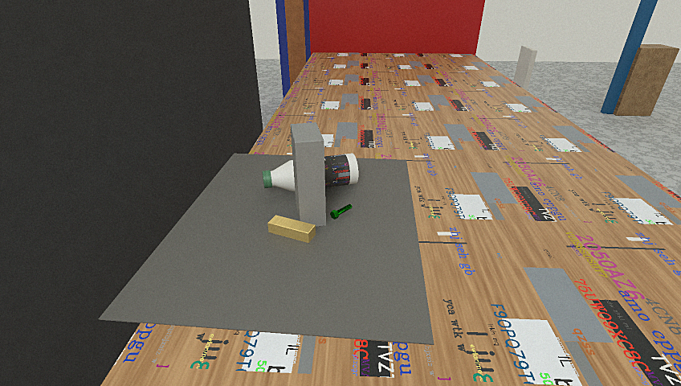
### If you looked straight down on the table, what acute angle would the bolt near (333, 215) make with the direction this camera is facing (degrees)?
46°

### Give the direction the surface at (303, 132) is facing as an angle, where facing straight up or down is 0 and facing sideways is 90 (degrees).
0°

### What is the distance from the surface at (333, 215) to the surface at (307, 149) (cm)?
12.6 cm

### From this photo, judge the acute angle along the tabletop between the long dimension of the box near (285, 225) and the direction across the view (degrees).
23°

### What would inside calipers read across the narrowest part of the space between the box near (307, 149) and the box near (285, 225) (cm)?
0.5 cm

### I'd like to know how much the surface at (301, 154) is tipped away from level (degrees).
90°

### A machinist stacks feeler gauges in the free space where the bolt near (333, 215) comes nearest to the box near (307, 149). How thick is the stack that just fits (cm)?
1.0 cm

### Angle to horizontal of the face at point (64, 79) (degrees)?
90°

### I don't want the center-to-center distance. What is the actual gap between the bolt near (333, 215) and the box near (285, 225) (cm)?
4.6 cm

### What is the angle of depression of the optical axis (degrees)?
30°

